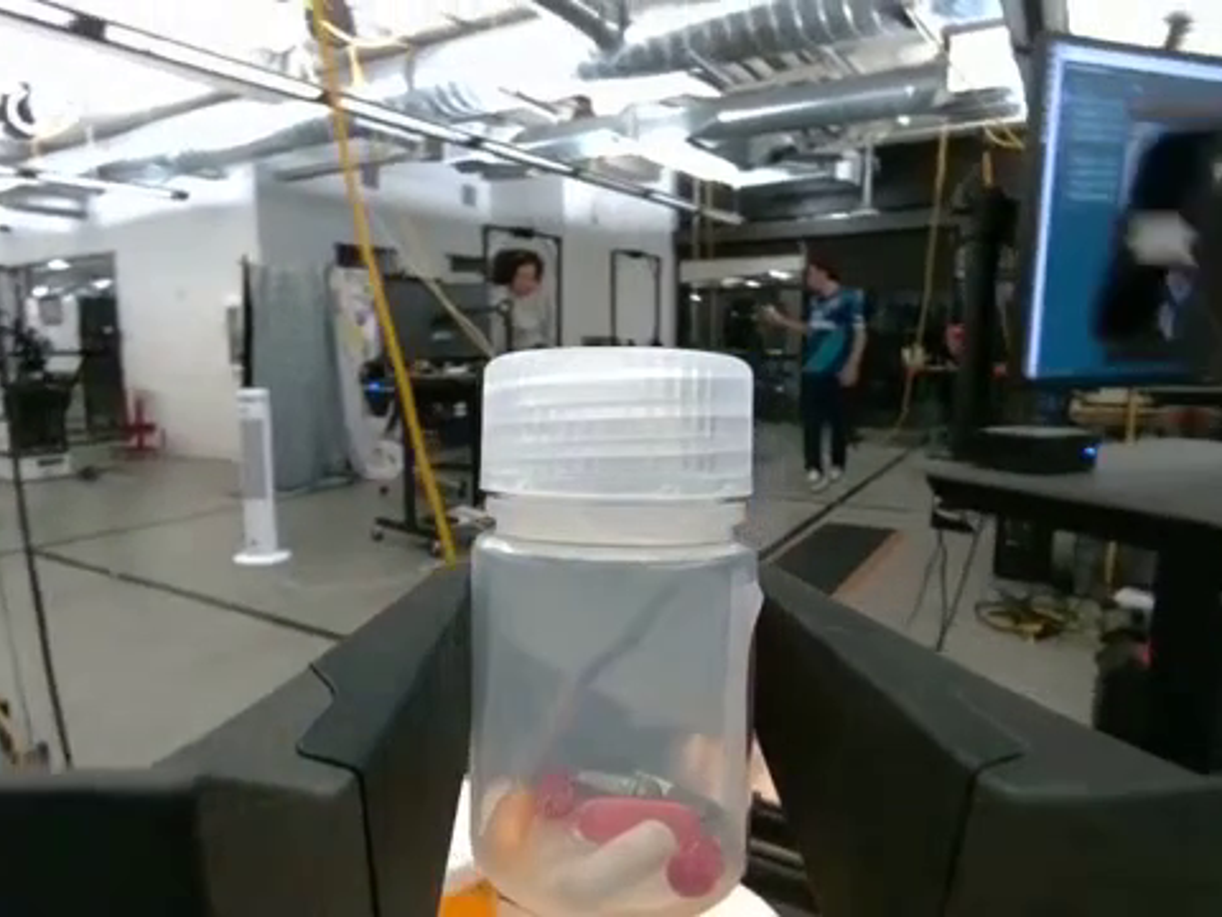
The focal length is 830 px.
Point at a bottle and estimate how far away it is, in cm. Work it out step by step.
Pixel: (614, 587)
Edges: (473, 630), (751, 633)
Size in pixels = √((751 − 473)² + (633 − 630)²) = 278 px
Physical size ≈ 3.2 cm
Depth = focal length × physical size / size in pixels = 830 × 3.2 / 278 = 9.6 cm
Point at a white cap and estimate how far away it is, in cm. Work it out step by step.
Pixel: (614, 421)
Edges: (482, 424), (752, 424)
Size in pixels = 752 − 482 = 270 px
Physical size ≈ 3.2 cm
Depth = focal length × physical size / size in pixels = 830 × 3.2 / 270 = 9.8 cm
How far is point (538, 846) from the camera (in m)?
0.092
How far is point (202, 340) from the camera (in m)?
5.564
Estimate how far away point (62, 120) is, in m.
5.019
